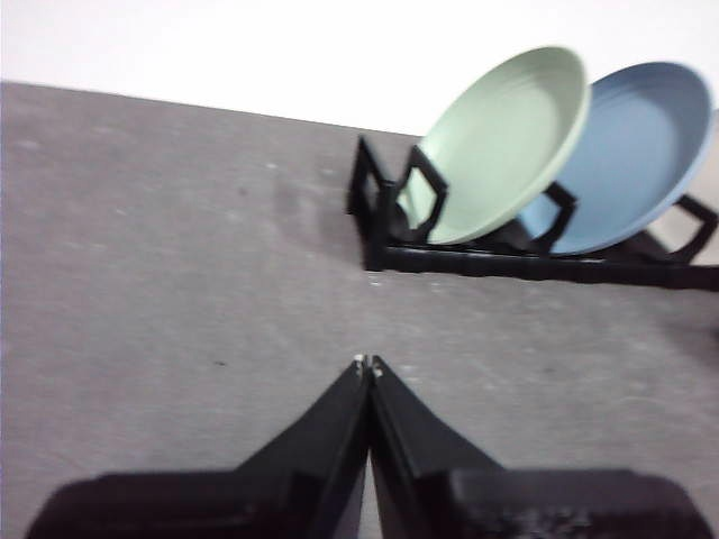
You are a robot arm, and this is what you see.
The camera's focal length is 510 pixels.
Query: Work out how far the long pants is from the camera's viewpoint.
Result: I can't spot any long pants.
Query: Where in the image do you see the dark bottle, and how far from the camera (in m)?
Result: There isn't a dark bottle in this view.
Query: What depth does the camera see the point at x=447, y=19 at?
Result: approx. 0.721 m
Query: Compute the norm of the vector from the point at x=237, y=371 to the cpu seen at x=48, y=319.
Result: I'd need a view that shows the cpu, and this one doesn't.
